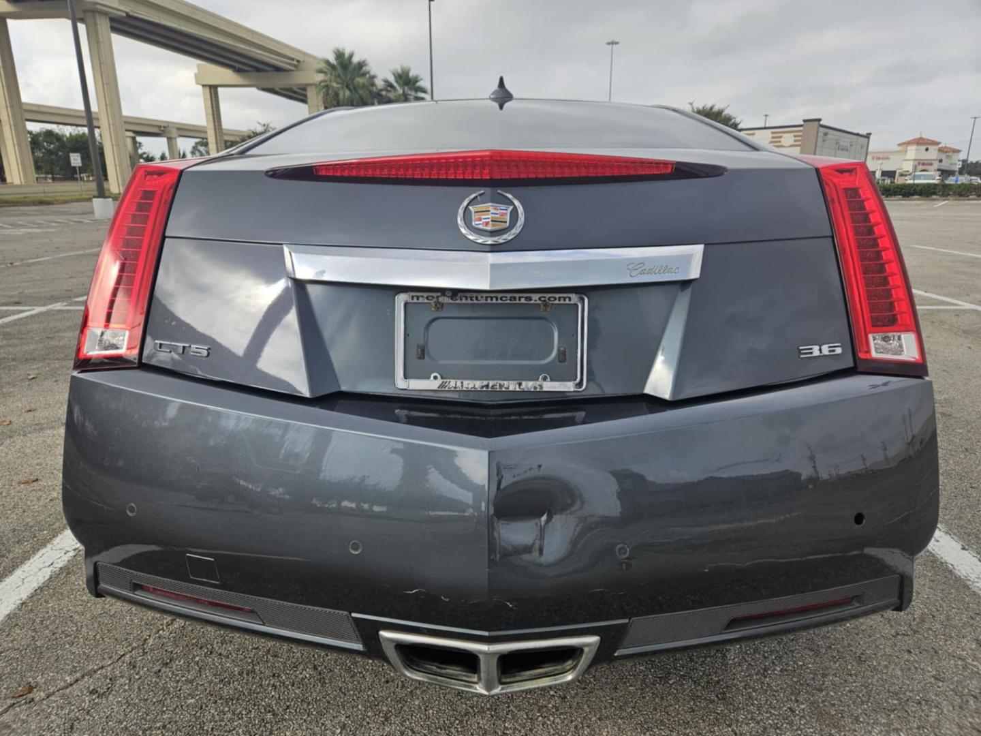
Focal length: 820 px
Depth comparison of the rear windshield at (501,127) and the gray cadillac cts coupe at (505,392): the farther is the rear windshield.
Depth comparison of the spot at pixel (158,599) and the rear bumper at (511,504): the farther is the spot at pixel (158,599).
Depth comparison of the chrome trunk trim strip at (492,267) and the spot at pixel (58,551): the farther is the spot at pixel (58,551).
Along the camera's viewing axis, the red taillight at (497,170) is 1.5 m out.
